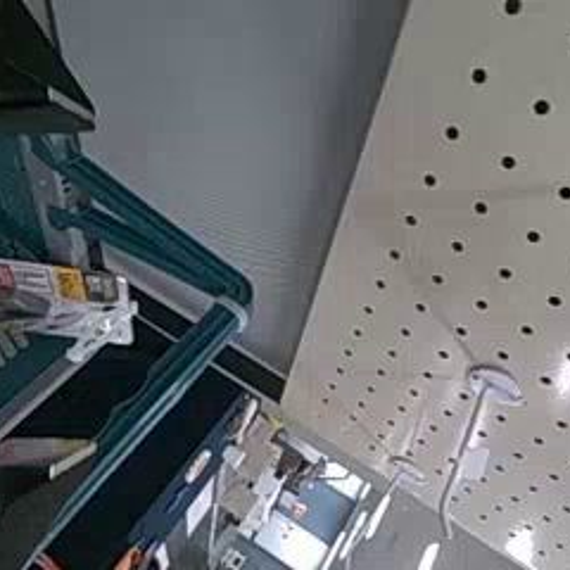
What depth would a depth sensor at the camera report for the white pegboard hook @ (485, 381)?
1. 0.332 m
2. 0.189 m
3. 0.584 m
1. 0.332 m
